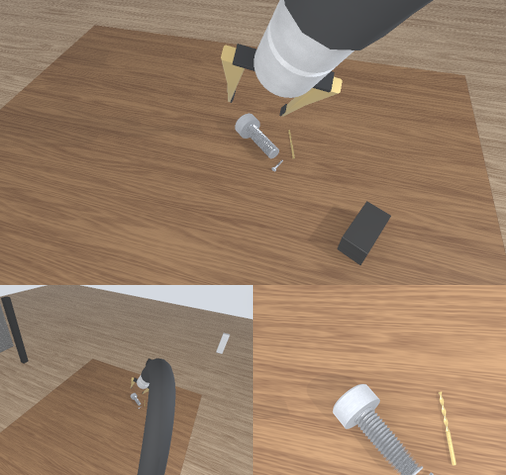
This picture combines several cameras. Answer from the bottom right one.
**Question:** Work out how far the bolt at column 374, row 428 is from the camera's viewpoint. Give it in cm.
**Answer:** Roughly 24.3 centimetres from the viewpoint.

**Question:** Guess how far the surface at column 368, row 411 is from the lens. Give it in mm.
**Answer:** Depth: 251 millimetres.

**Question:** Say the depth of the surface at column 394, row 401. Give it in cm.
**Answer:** The depth is 27.0 centimetres.

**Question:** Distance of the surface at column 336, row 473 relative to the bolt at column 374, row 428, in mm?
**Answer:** 64 millimetres or so.

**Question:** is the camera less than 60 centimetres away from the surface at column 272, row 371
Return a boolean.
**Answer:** True

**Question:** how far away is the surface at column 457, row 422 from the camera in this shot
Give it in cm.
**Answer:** It's roughly 25.6 centimetres from the lens.

